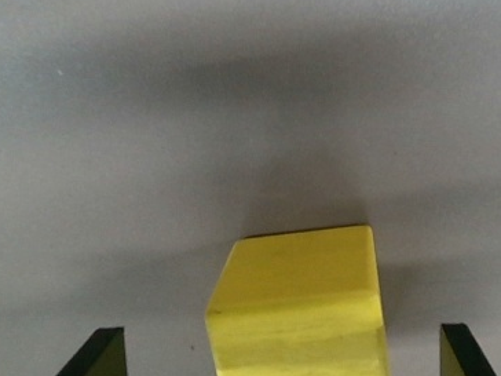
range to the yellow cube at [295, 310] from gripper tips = 1.7 cm
